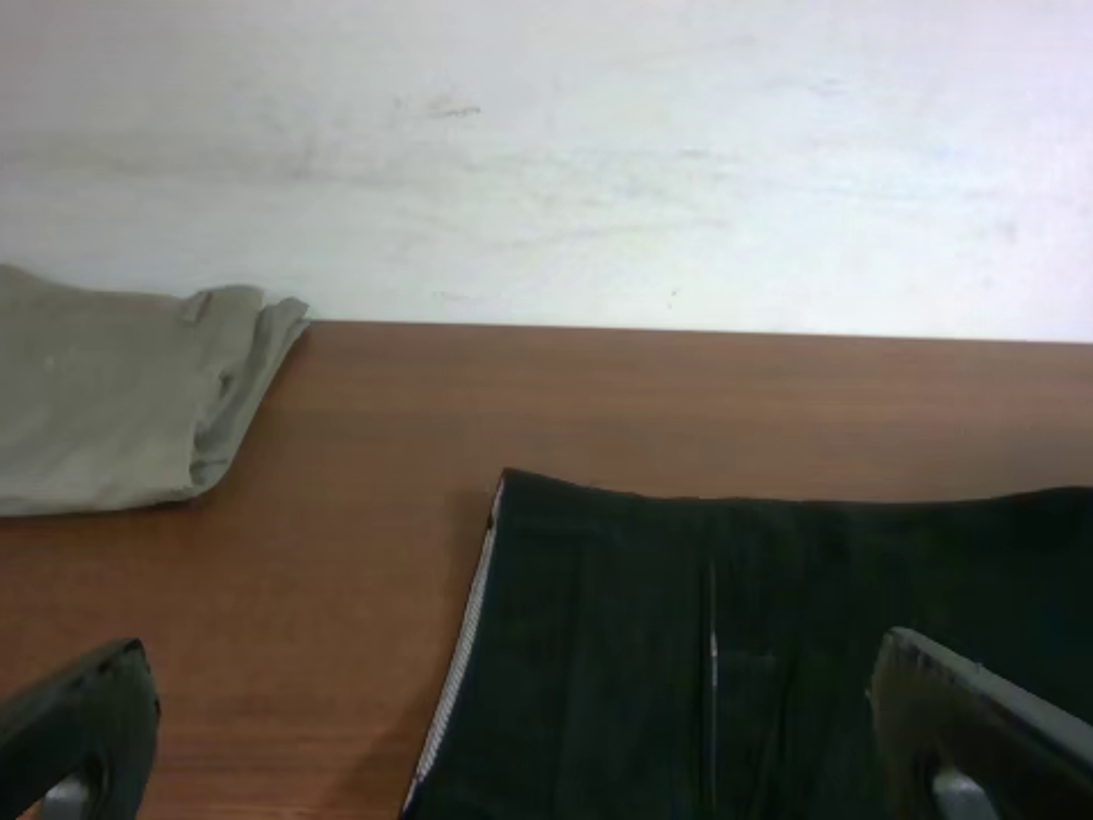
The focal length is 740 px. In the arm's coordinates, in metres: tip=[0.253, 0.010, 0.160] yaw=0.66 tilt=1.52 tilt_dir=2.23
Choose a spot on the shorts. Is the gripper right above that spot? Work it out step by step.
Shorts: pixel (859, 616)
Where the gripper would land: below the picture
Error right in the picture ~ 0.167 m
Error up in the picture ~ 0.188 m
Picture right, in the arm's axes = (cos(yaw), sin(yaw)) = (cos(0.66), sin(0.66)) = (0.790, 0.613)
Picture up, in the arm's axes = (-sin(yaw), cos(yaw)) = (-0.613, 0.790)
Move = error right * picture right + error up * picture up = 0.167 * (0.790, 0.613) + 0.188 * (-0.613, 0.790) = (0.017, 0.251) m
Goal = tip + move = (0.253, 0.010) + (0.017, 0.251) = (0.270, 0.261) m
Distance to move = sqrt(0.017**2 + 0.251**2) = 0.252 m
Lined up (within 0.02 m)? 0.252 >= 0.02, so no
